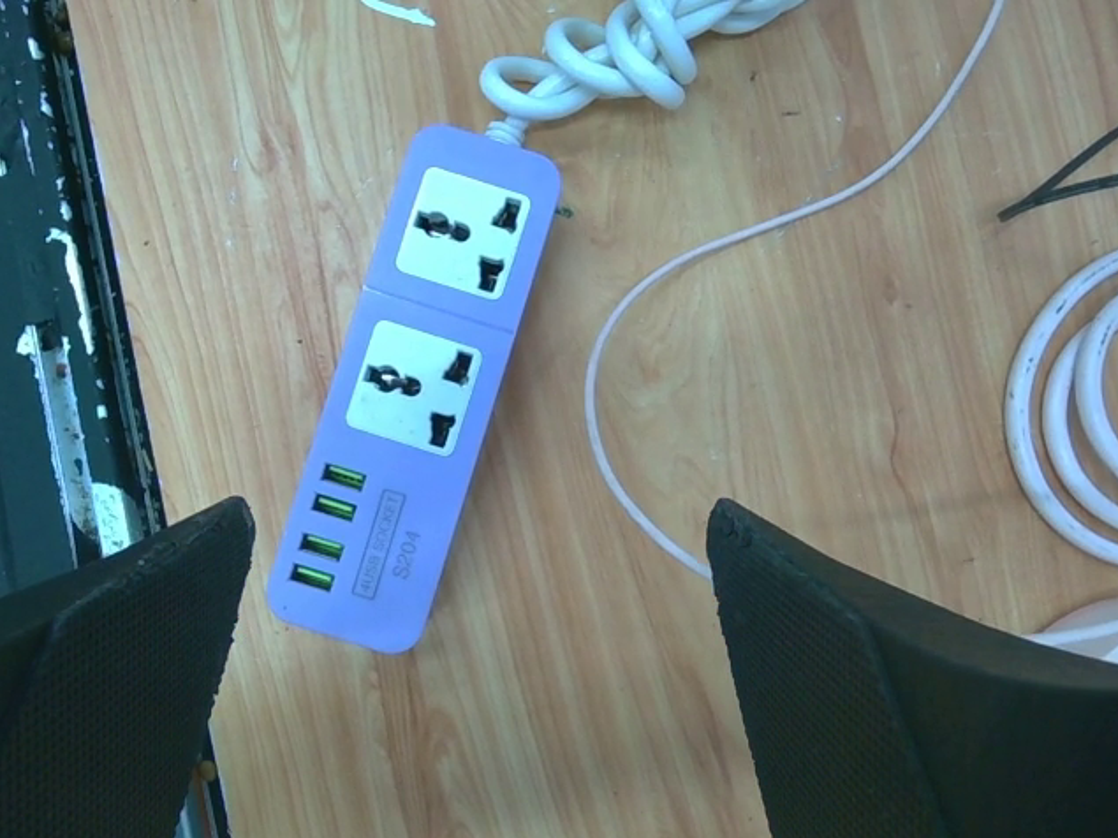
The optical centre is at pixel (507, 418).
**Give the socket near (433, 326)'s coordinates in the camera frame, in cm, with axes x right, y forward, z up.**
(-2.2, 22.9, 2.8)

